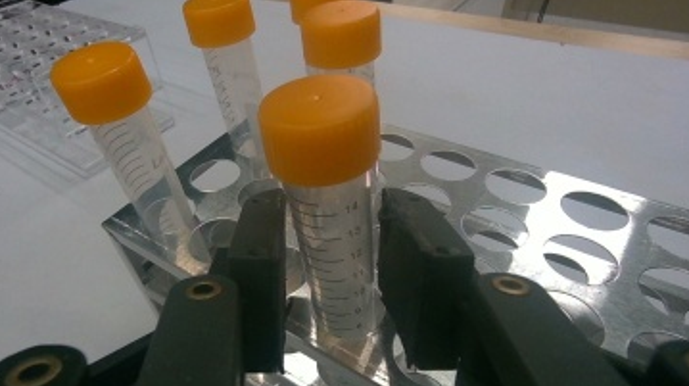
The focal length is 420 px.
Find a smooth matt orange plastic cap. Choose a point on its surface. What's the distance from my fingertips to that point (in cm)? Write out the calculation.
Where the fingertips would meet: at (335, 252), depth ≈ 11.2 cm
Smooth matt orange plastic cap: at (319, 114), depth ≈ 6.7 cm
Ahead = object depth - fingertip depth = 6.7 - 11.2 = -4.5 cm
Right of the fingertips ≈ -0.6 cm
Down from the fingertips ≈ -2.5 cm
Straight-line distance = √(ahead² + right² + down²) = √((-4.5)² + (-0.6)² + (-2.5)²) = 5.2 cm
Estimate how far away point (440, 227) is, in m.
0.082
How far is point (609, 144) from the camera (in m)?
0.271
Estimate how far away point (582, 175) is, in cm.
25.2
